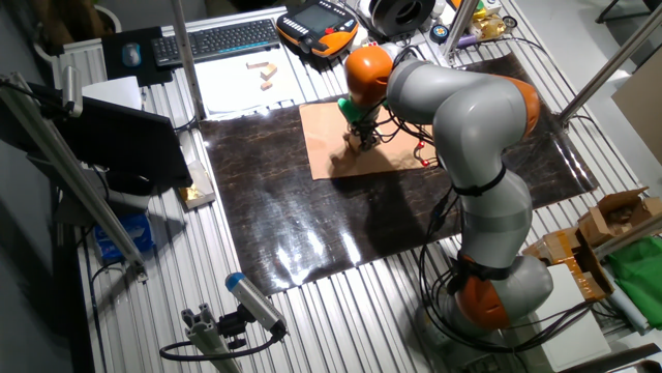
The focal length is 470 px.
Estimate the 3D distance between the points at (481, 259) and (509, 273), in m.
0.061
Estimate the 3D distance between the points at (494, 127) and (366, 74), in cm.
39.5
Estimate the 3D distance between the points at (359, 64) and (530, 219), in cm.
52.1
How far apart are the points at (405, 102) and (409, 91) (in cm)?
2.3
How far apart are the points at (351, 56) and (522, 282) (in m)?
0.644
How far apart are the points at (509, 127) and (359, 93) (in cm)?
44.7
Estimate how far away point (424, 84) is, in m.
0.974
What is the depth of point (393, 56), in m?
1.168
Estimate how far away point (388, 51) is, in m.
1.170
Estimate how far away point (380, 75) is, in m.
1.131
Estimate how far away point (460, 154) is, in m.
0.843
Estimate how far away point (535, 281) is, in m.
0.976
